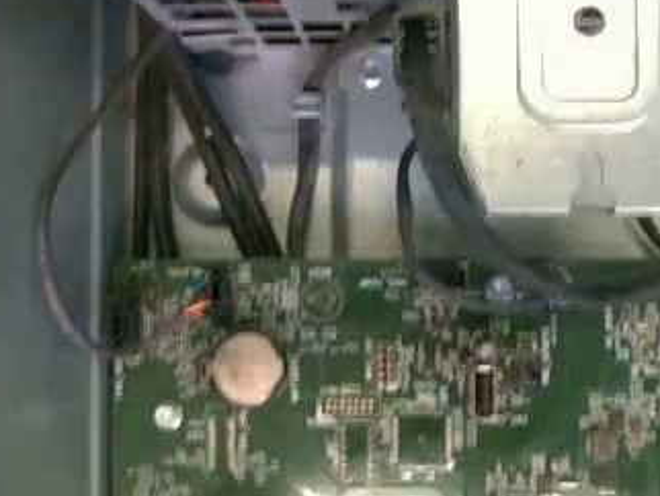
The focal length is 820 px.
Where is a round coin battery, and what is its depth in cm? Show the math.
Pixel: (249, 367)
Edge pixels: (222, 343), (274, 395)
Apparent span = sqrt((274 - 222)**2 + (395 - 343)**2) = 74 px
Actual span ~ 2.0 cm
Distance from the camera = focal length * actual span / apparent span = 820 * 2.0 / 74 = 22.2 cm
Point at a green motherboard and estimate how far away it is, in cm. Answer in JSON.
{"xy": [566, 402], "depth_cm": 22.9}
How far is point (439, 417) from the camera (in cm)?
23.0
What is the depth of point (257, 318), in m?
0.231
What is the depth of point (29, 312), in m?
0.187
